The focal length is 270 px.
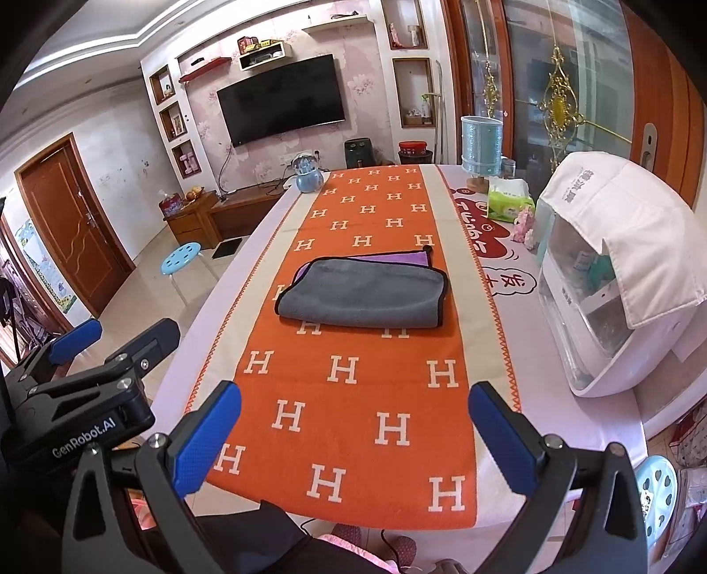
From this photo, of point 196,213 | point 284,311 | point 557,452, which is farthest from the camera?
point 196,213

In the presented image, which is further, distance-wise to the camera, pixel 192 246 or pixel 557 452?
pixel 192 246

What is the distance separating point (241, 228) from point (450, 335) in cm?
245.7

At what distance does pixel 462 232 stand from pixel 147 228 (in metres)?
3.95

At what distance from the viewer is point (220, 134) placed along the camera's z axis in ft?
6.61

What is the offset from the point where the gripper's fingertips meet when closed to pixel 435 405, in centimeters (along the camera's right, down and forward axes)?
(10.8, 10.2, 20.8)

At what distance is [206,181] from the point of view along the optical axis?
2.31 metres

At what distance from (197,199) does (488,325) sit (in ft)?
9.07

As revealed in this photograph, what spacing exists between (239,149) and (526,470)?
9.346ft

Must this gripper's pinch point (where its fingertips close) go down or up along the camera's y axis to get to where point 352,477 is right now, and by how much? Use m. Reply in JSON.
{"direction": "down", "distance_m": 0.179}

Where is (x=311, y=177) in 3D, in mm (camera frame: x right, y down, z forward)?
(-160, -465, 913)

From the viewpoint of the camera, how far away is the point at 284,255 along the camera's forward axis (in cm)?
65.7

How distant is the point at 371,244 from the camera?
0.62 metres

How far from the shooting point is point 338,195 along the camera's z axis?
0.87 meters

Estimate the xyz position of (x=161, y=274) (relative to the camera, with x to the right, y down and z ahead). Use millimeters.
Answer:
(-2009, -299, 2281)

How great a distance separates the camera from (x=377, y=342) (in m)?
0.43

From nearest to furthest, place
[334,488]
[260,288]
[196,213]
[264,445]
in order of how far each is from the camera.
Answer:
[334,488]
[264,445]
[260,288]
[196,213]

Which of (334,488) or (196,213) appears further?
(196,213)

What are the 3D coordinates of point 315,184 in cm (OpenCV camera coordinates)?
(-14.7, -44.3, 93.2)

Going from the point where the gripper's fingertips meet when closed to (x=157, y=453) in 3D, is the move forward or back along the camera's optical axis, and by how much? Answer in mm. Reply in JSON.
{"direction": "back", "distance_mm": 69}

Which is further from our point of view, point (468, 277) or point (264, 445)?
point (468, 277)

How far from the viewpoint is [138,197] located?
2.58 metres

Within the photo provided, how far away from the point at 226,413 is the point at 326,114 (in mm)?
2397

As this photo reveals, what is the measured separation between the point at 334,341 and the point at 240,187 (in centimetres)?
264.1

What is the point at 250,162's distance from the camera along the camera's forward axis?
2244 millimetres

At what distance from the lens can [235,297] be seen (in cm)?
57.0

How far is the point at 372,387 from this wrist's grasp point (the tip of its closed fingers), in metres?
0.26
